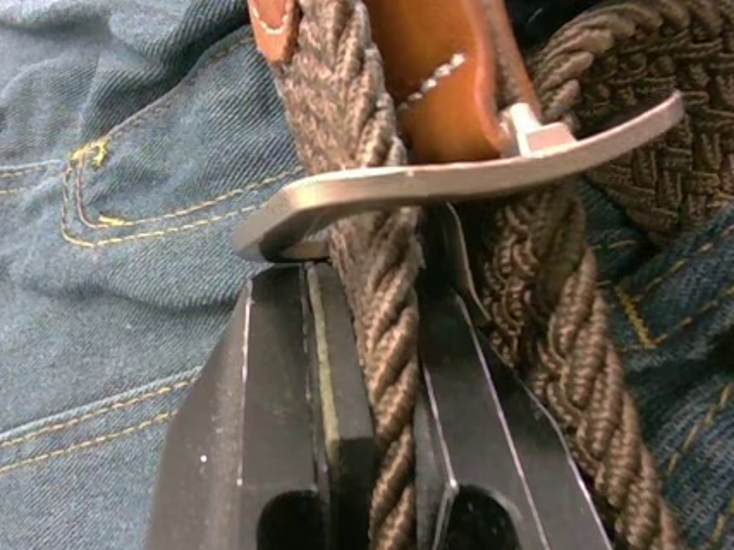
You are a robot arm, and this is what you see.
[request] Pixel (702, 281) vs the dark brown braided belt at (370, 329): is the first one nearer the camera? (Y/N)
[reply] N
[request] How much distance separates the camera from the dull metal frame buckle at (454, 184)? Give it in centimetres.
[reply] 6.1 cm
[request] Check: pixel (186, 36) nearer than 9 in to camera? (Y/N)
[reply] Y
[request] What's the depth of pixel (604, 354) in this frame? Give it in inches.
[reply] 2.7 in
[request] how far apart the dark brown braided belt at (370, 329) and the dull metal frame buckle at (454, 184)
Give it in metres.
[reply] 0.016 m
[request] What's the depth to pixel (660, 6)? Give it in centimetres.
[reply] 8.7 cm
